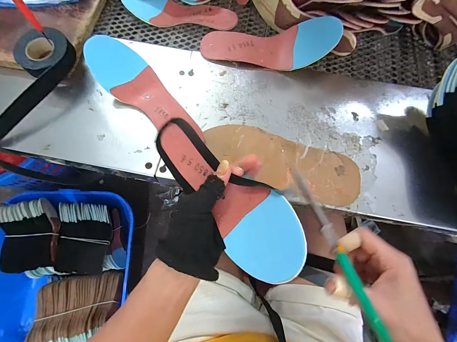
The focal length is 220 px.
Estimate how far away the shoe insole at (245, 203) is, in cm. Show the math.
Opposite edges: (179, 118), (291, 281)
True span ≈ 21.0 cm
Apparent span = √((291 − 179)² + (281 − 118)²) = 198 px
Depth = focal length × true span / apparent span = 220 × 21.0 / 198 = 23.3 cm
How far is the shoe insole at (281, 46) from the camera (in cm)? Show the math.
Opposite edges: (201, 53), (343, 34)
True span ≈ 23.0 cm
Apparent span = √((343 − 201)² + (53 − 34)²) = 143 px
Depth = focal length × true span / apparent span = 220 × 23.0 / 143 = 35.4 cm
